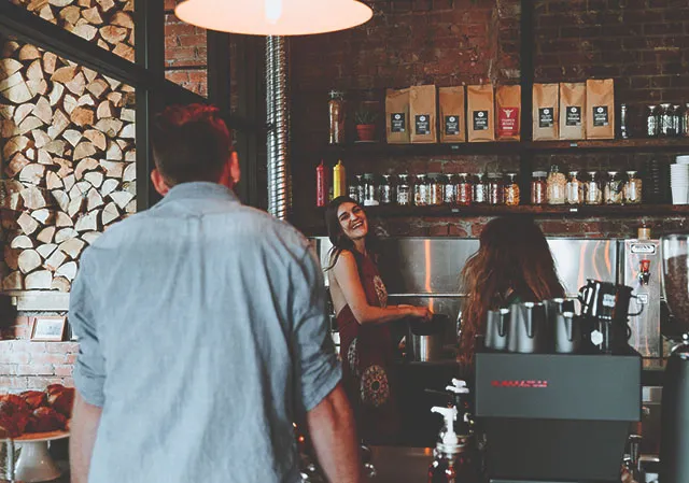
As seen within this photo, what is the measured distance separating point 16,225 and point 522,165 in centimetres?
332

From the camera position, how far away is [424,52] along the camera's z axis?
19.1 ft

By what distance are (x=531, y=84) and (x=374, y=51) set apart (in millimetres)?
1165

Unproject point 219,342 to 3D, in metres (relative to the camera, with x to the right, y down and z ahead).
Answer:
(-0.25, 0.20, 1.60)

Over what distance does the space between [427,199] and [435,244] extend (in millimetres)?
312

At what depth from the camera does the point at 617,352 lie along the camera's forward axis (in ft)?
6.32

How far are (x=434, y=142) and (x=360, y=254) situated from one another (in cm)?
177

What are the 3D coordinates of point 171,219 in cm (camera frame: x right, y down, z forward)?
(-35, -4, 165)

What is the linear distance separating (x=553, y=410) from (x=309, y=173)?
165 inches

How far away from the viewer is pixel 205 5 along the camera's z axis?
202cm

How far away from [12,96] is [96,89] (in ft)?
1.65

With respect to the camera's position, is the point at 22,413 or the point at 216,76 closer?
the point at 22,413

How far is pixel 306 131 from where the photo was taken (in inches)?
234

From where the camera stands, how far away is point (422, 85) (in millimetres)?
5578

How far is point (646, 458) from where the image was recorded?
229 centimetres

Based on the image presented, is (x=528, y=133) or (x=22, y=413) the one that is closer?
(x=22, y=413)

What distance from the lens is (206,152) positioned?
5.65 feet

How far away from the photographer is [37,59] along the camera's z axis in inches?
193

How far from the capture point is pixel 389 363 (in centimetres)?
386

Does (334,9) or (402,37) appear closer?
(334,9)

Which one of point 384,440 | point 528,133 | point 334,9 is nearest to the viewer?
point 334,9

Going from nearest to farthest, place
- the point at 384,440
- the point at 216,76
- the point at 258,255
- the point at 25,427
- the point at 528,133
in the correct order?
the point at 258,255, the point at 25,427, the point at 384,440, the point at 216,76, the point at 528,133

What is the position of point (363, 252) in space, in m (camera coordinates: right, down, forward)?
(0.10, 0.05, 4.08)
